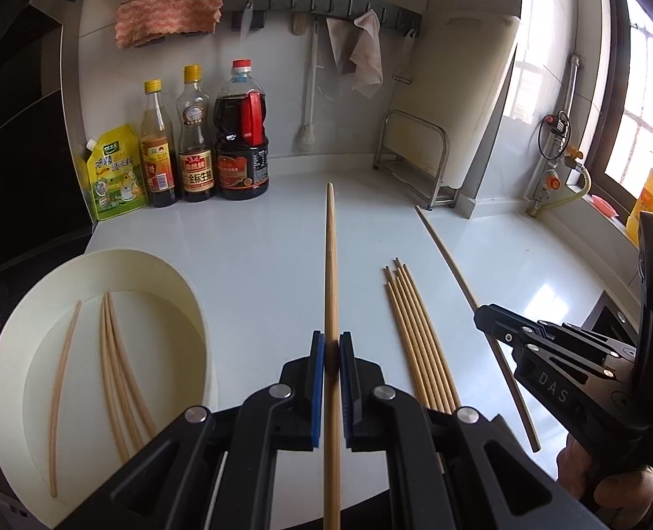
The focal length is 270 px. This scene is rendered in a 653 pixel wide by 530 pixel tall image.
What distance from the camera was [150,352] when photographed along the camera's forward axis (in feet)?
0.682

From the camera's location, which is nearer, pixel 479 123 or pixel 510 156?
pixel 479 123

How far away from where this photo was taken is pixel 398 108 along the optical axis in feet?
1.744

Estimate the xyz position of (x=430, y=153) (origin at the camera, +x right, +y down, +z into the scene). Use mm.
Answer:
(202, -220, 471)

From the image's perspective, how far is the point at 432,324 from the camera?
299 millimetres

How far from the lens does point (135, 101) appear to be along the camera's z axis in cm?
34.3

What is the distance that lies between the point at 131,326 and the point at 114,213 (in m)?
0.339

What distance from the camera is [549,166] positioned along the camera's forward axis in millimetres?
486

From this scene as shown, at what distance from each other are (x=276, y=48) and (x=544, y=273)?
2.238 ft

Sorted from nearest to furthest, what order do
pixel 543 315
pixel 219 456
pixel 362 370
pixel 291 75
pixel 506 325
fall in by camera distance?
pixel 219 456, pixel 362 370, pixel 506 325, pixel 543 315, pixel 291 75

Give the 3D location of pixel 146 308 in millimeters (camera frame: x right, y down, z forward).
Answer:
(-195, 46, 244)

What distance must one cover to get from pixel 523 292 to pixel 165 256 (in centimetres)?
56.4

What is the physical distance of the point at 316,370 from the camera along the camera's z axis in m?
0.091

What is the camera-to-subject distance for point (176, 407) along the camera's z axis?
0.175 metres

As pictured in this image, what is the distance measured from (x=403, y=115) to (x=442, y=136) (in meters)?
0.131

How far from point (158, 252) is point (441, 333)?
1.328 feet

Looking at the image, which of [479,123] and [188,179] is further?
[188,179]

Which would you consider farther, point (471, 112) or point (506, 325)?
point (471, 112)

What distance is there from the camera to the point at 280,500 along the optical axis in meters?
0.149

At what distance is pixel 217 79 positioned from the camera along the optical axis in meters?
0.392

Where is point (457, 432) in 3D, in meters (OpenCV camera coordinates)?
(0.037, 0.047, 0.059)

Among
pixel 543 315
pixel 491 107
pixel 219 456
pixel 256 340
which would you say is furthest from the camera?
pixel 491 107

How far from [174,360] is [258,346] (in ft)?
0.285
